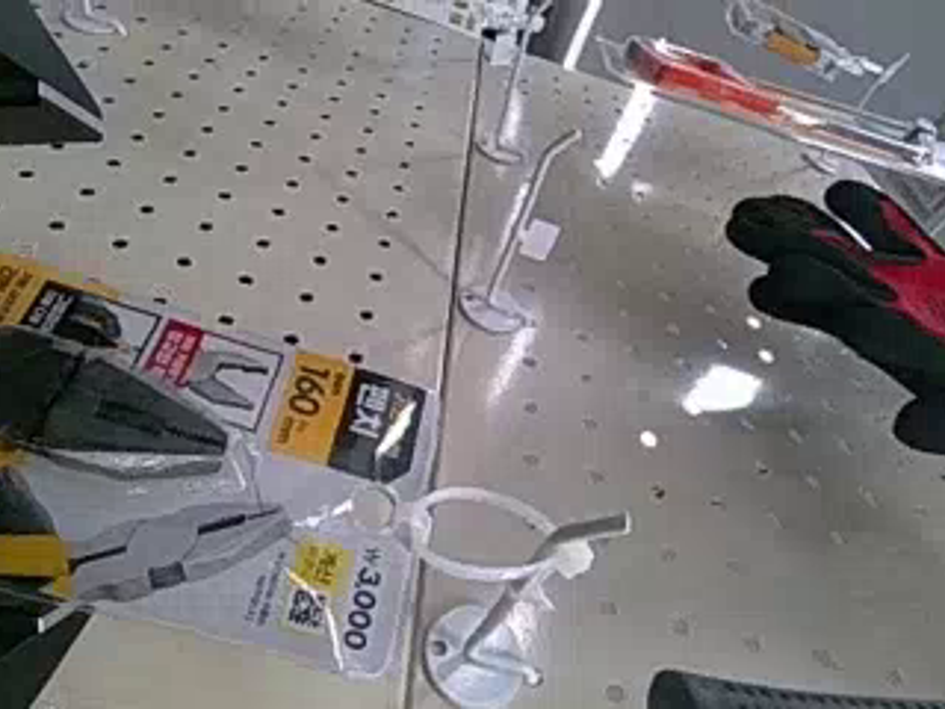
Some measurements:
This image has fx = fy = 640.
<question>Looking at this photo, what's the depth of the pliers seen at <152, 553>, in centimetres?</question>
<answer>12.4</answer>
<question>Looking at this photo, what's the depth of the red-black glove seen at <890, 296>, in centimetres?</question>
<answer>26.8</answer>
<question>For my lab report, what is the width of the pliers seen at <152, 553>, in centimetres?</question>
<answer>1.3</answer>
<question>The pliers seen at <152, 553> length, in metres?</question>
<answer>0.042</answer>
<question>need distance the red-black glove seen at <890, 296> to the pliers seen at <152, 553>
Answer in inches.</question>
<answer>11.8</answer>
